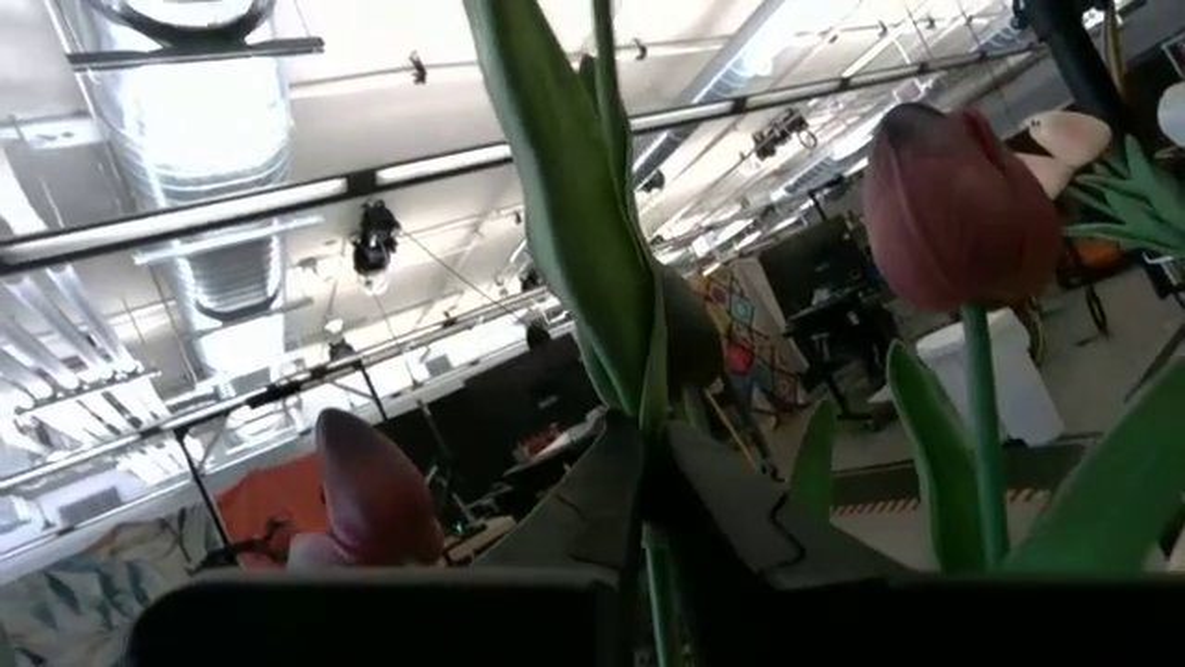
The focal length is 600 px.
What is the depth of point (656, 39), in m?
4.036
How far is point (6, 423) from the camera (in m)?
3.743
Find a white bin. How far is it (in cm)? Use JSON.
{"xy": [1030, 419], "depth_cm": 270.5}
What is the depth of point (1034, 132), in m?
0.447
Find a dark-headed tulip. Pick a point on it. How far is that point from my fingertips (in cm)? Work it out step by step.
Where the fingertips would meet: pixel (653, 443), depth ≈ 11.0 cm
Dark-headed tulip: pixel (960, 213), depth ≈ 10.9 cm
Forward = object depth − fingertip depth = 10.9 − 11.0 = -0.1 cm
Right of the fingertips ≈ 5.6 cm
Down from the fingertips ≈ -4.2 cm
Total distance = √(forward² + right² + down²) = √((-0.1)² + 5.6² + (-4.2)²) = 7.0 cm
